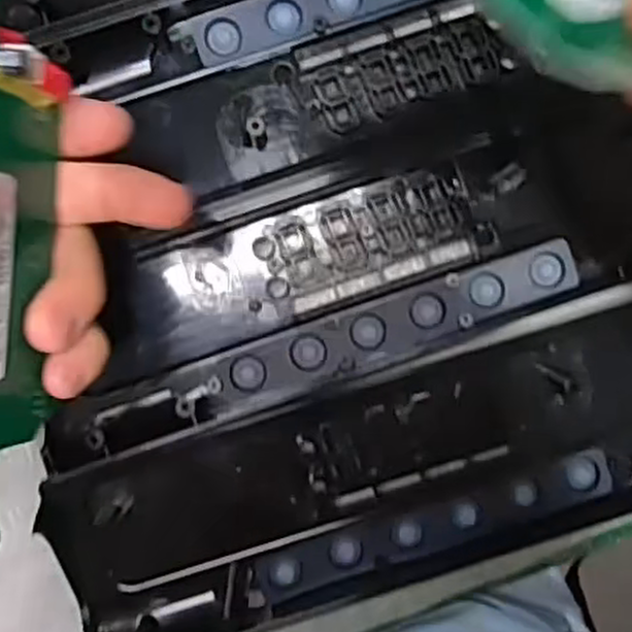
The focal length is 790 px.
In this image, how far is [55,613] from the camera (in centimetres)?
27.2

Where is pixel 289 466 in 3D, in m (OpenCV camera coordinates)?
(-0.009, 0.052, 0.275)

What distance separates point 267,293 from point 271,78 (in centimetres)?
7.4

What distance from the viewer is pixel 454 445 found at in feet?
0.909

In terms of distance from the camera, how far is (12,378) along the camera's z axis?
201 millimetres

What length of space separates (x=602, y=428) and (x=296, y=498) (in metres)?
0.112

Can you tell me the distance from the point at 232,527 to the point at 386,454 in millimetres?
59

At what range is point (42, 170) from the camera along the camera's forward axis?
211 millimetres

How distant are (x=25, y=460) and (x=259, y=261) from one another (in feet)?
0.339

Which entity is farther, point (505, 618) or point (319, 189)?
point (505, 618)

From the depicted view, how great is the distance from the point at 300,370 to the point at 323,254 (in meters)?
0.041

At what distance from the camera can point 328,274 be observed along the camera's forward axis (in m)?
0.275

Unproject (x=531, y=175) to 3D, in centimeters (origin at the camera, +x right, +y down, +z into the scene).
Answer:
(7.6, -4.9, 27.4)

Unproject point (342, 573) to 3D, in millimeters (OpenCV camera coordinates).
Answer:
(9, 90, 275)

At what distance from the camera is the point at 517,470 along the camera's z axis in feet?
0.909

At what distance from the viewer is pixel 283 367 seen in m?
0.273

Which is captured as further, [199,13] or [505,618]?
[505,618]

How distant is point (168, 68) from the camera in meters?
0.272

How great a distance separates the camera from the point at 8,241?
0.195 m

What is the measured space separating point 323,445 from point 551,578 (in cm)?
31.4

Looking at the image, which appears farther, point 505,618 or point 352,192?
point 505,618
